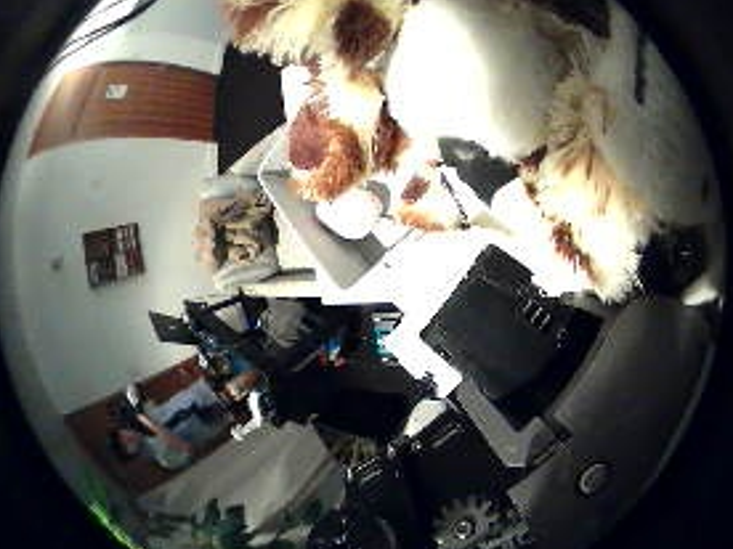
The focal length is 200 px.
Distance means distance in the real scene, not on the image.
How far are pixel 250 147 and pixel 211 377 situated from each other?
6.823 feet

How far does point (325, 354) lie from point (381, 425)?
62.8 centimetres

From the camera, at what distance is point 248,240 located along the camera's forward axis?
892 millimetres

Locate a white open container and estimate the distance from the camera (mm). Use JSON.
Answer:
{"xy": [322, 240], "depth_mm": 403}

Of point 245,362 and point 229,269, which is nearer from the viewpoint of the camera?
point 245,362

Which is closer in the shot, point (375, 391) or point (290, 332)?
point (290, 332)

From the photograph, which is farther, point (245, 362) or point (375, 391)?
point (375, 391)

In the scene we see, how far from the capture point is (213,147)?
1.862 metres

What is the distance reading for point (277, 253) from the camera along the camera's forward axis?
1.114 meters

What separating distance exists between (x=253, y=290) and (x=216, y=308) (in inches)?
15.50

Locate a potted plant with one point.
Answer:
(221, 545)

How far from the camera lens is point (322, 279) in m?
0.558

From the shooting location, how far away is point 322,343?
101.8 centimetres

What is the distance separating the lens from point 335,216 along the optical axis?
1.214 feet

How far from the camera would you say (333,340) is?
120.4 cm

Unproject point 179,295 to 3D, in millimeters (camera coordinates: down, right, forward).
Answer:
(275, -2057, 1661)

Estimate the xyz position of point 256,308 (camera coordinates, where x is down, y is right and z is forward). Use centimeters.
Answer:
(42.4, -129.2, 215.3)

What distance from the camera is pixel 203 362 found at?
1037 mm

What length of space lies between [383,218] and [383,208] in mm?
25
